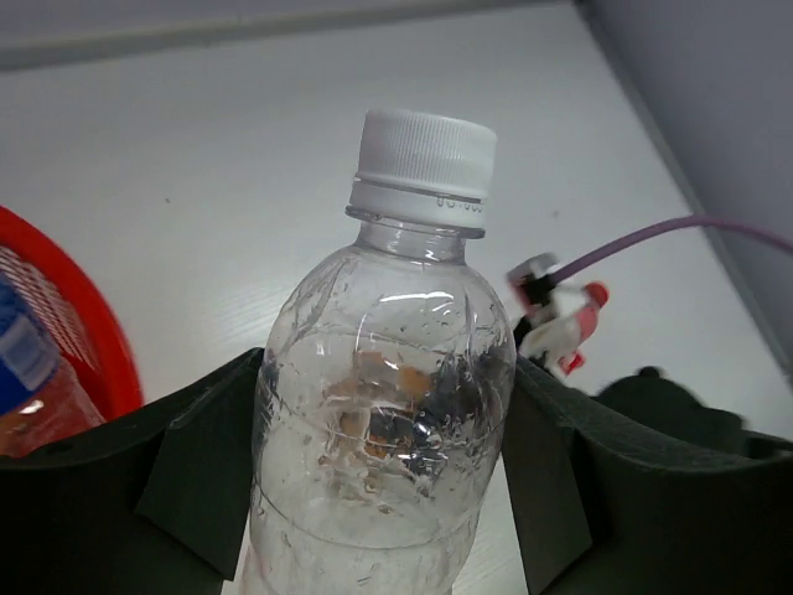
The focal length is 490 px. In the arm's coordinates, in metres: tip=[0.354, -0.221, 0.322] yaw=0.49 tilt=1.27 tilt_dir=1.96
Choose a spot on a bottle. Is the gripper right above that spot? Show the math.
Bottle: at (387, 377)
Where the gripper would land: (381, 357)
Offset right in the image ≈ -0.011 m
Offset up in the image ≈ -0.017 m
Image right, in the arm's axes = (cos(yaw), sin(yaw)) = (cos(0.49), sin(0.49)) = (0.882, 0.471)
Image up, in the arm's axes = (-sin(yaw), cos(yaw)) = (-0.471, 0.882)
Move = offset right × image right + offset up × image up = -0.011 × (0.882, 0.471) + (-0.017) × (-0.471, 0.882) = (-0.002, -0.020) m
Target = tip + move = (0.354, -0.221) + (-0.002, -0.020) = (0.352, -0.241) m
Distance to move = √((-0.002)² + (-0.020)²) = 0.02010 m
Lined up (within 0.02 m)? 0.02010 ≥ 0.02, so no
